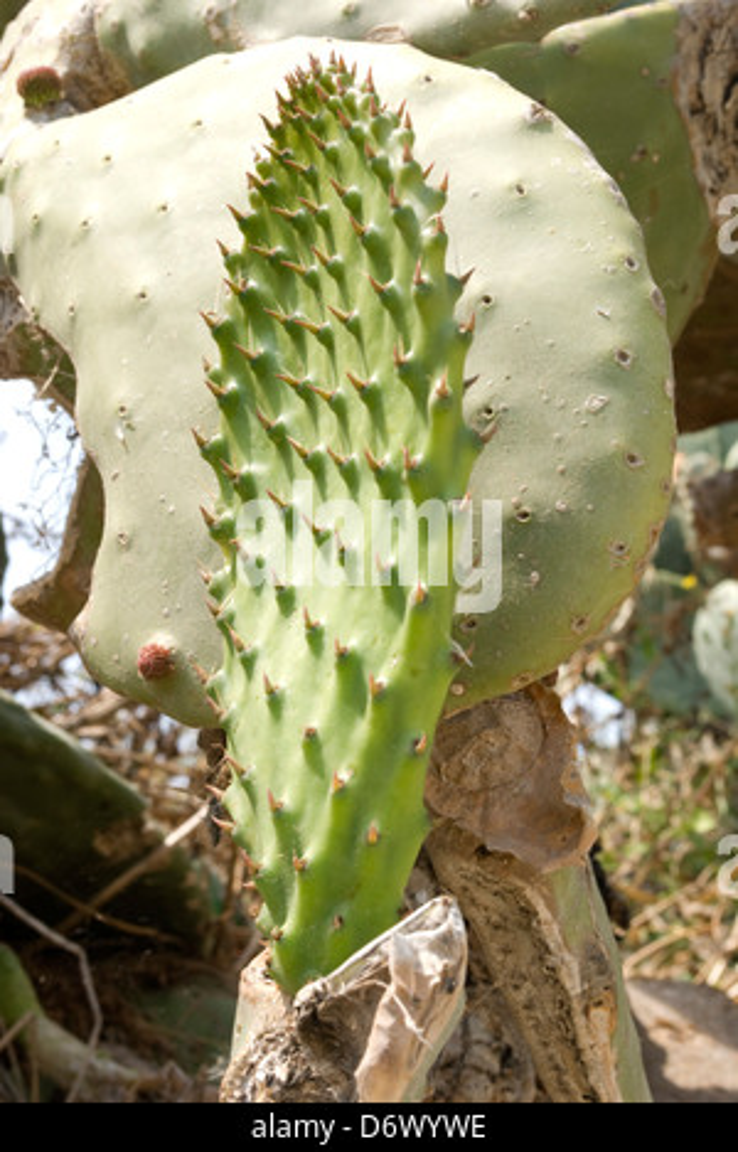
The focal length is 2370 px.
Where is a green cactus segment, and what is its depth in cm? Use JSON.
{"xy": [357, 451], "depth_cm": 50.0}
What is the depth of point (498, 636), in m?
0.548
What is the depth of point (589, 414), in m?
0.547
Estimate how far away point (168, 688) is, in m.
0.568
